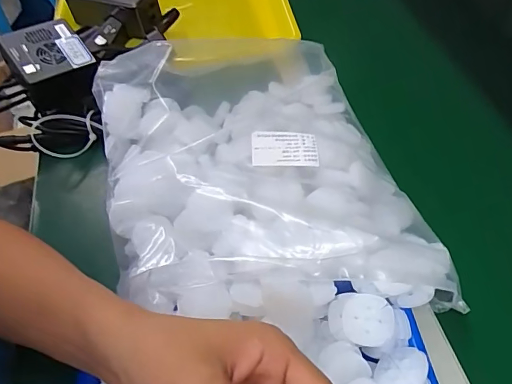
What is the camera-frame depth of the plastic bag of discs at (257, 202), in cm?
38.7
